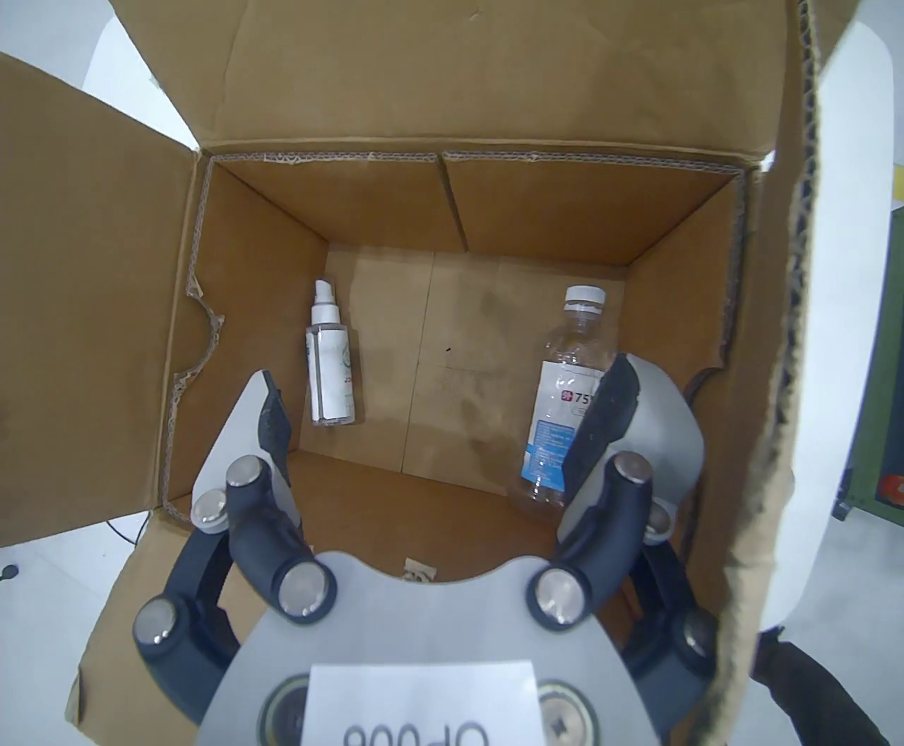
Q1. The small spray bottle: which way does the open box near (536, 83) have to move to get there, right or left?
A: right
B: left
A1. B

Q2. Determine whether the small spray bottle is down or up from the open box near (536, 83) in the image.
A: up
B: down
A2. B

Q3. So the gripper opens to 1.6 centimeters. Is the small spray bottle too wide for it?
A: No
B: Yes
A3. B

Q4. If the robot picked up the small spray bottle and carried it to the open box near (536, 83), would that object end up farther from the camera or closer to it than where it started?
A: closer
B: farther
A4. A

